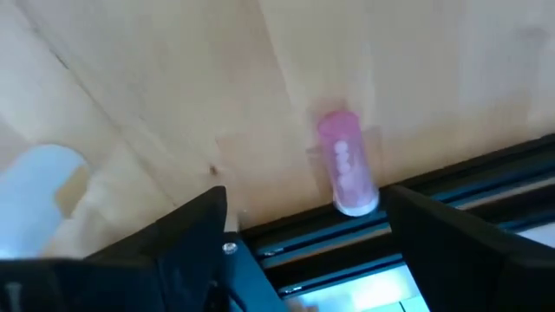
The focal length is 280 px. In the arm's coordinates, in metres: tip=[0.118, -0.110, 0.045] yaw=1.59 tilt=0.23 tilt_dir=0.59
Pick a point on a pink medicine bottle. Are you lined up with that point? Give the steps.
Pink medicine bottle: at (348, 172)
Going straight down, the gripper lands at: (281, 126)
Offset right in the picture: about 0.040 m
Offset up in the picture: about -0.029 m
Picture right, in the arm's axes = (cos(yaw), sin(yaw)) = (cos(1.59), sin(1.59)) = (-0.019, 1.000)
Picture up, in the arm's axes = (-sin(yaw), cos(yaw)) = (-1.000, -0.019)
Move = offset right * picture right + offset up * picture up = 0.040 * (-0.019, 1.000) + (-0.029) * (-1.000, -0.019) = (0.028, 0.041) m
Target = tip + move = (0.118, -0.110) + (0.028, 0.041) = (0.146, -0.069) m
Length of the move = sqrt(0.028^2 + 0.041^2) = 0.050 m
Lined up (within 0.02 m)? 0.050 >= 0.02, so no
